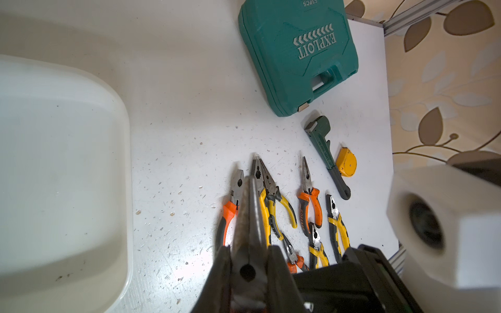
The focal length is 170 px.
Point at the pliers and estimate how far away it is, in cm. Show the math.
Position in the image: (310, 192)
Opposite edges: (297, 197), (318, 195)
Size in pixels = √((318 − 297)² + (197 − 195)²) = 21 px
Physical size ≈ 4.9 cm
Distance = focal length × physical size ÷ size in pixels = 170 × 4.9 ÷ 21 = 39.7 cm
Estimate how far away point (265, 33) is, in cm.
28.4
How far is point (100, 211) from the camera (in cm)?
22.7
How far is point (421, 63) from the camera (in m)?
0.549
